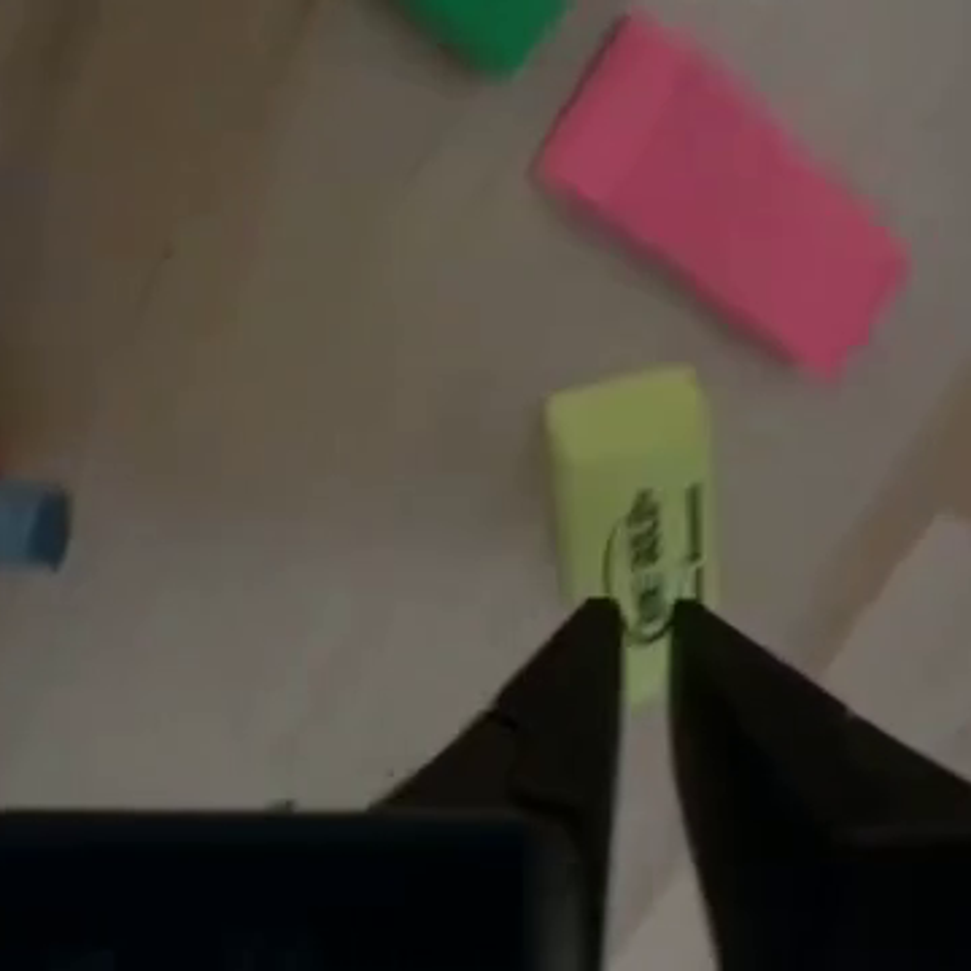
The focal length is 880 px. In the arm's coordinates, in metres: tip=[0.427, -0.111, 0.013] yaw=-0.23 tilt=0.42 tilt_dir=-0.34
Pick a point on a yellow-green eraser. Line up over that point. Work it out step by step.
Yellow-green eraser: at (629, 500)
Where the gripper would land: (595, 586)
Error right in the image ≈ 0.005 m
Error up in the image ≈ 0.013 m
Image right, in the arm's axes = (cos(yaw), sin(yaw)) = (cos(-0.23), sin(-0.23)) = (0.974, -0.228)
Image up, in the arm's axes = (-sin(yaw), cos(yaw)) = (0.228, 0.974)
Move = error right · image right + error up · image up = 0.005 · (0.974, -0.228) + 0.013 · (0.228, 0.974) = (0.008, 0.012) m
New position = tip + move = (0.427, -0.111) + (0.008, 0.012) = (0.435, -0.099) m
Length of the move = √(0.008² + 0.012²) = 0.014 m
Lined up already (within 0.02 m)? 0.014 < 0.02, so yes
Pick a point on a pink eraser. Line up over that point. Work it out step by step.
Pink eraser: at (724, 230)
Where the gripper would land: (595, 586)
Error right in the image ≈ 0.015 m
Error up in the image ≈ 0.049 m
Image right, in the arm's axes = (cos(yaw), sin(yaw)) = (cos(-0.23), sin(-0.23)) = (0.974, -0.228)
Image up, in the arm's axes = (-sin(yaw), cos(yaw)) = (0.228, 0.974)
Move = error right · image right + error up · image up = 0.015 · (0.974, -0.228) + 0.049 · (0.228, 0.974) = (0.026, 0.044) m
New position = tip + move = (0.427, -0.111) + (0.026, 0.044) = (0.453, -0.067) m
Length of the move = √(0.026² + 0.044²) = 0.051 m
Lined up already (within 0.02 m)? 0.051 ≥ 0.02, so no
